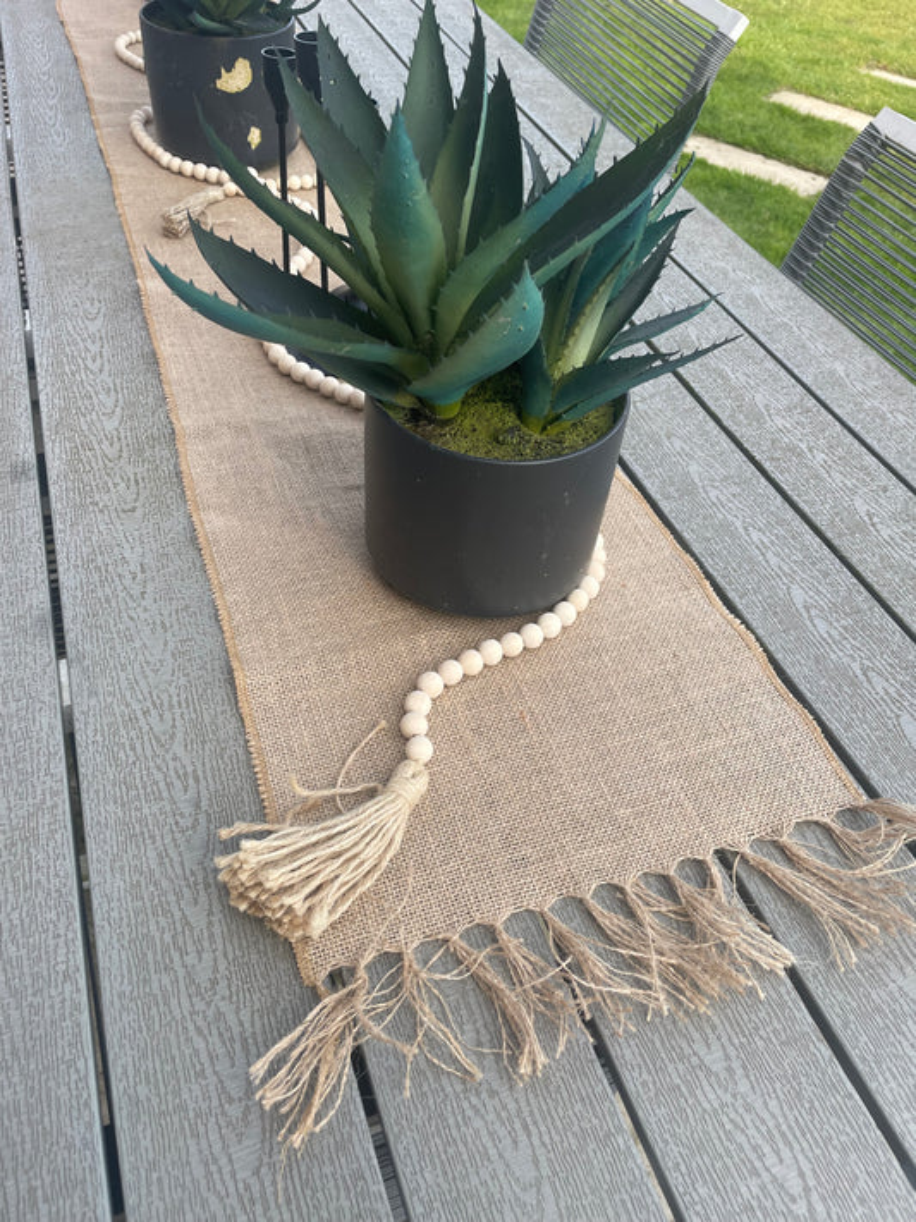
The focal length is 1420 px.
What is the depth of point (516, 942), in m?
0.752
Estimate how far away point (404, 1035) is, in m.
0.719
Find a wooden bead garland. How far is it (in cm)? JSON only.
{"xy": [375, 825], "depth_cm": 77.5}
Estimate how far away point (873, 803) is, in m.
0.829
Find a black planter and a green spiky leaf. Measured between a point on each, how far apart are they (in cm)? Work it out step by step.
Black planter: at (480, 519), depth ≈ 85.0 cm
Green spiky leaf: at (463, 152), depth ≈ 82.9 cm
Offset in the image plane ≈ 21.4 cm
Depth offset = 85.0 − 82.9 = 2.1 cm
Straight-line distance = √(offset in the image plane² + depth offset²) = √(21.4² + 2.1²) = 21.5 cm
